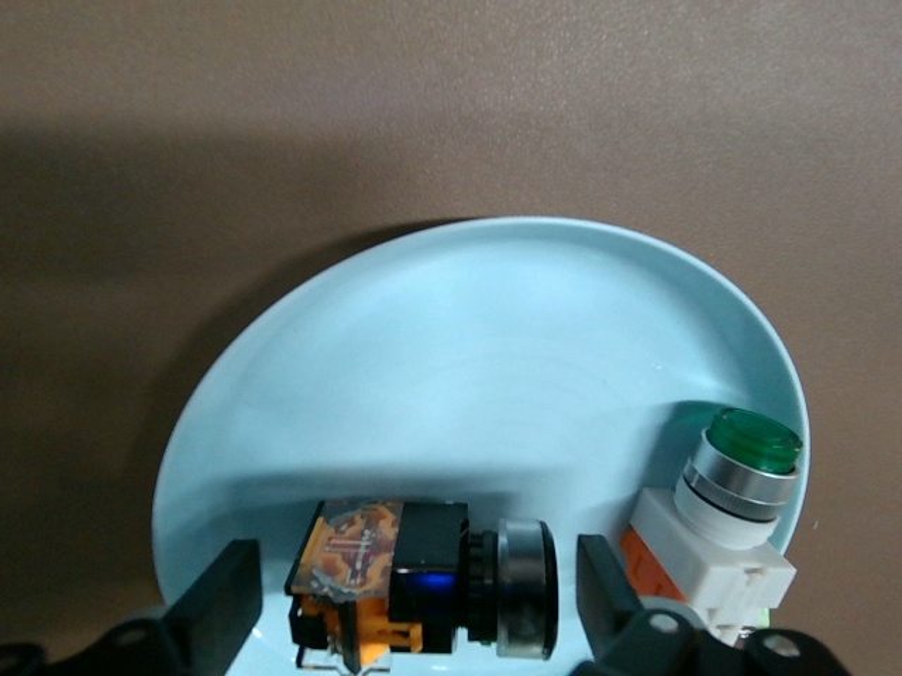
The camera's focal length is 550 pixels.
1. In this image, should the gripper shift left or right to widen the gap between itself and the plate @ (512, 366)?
Left.
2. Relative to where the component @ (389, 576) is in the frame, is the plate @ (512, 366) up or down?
Up.
